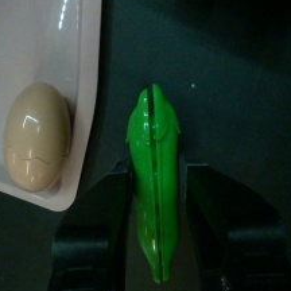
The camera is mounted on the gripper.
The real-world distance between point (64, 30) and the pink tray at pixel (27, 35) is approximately 1 inch.
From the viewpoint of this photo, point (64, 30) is 6 inches away.
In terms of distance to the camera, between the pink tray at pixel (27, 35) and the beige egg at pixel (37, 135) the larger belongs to the pink tray.
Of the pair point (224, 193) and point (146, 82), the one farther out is point (146, 82).
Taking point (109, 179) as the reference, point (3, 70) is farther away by 2 inches.
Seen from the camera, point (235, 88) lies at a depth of 5 inches.
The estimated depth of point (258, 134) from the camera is 5 inches.
